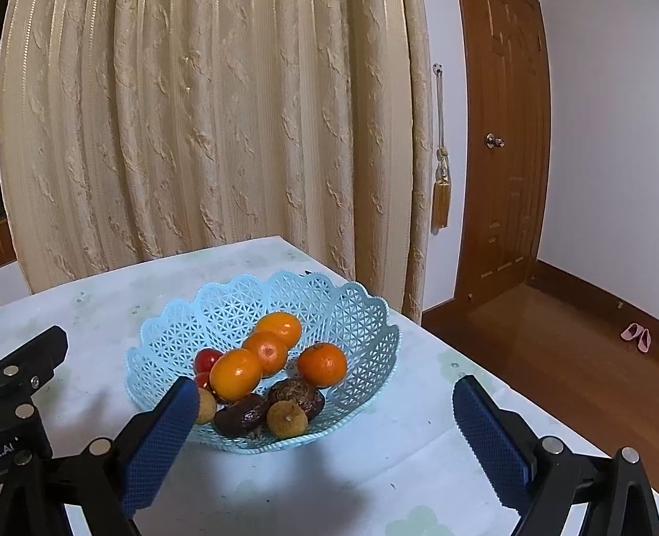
Query: How far would I have to move to get from point x=167, y=440 to the wooden door at x=502, y=148 in a straight line?
Result: Around 176.3 cm.
Query: camera to point x=304, y=193 distance pls
Result: Around 82.0 cm.
Query: From the camera, how far is the wooden door at x=502, y=148?
Result: Around 139.6 cm.
Query: Find the distance between point x=167, y=440 and the camera.
Result: Around 7.5 cm.
Query: how much deeper in the frame is the light blue lattice basket at x=368, y=344 than the white table at x=301, y=515
Result: Around 10.9 cm.
Query: From the camera, how far is point x=91, y=253?
Result: Around 54.4 cm.
Query: If you measured from the camera, would point x=493, y=89 or point x=362, y=530 be closer?
Result: Point x=362, y=530.
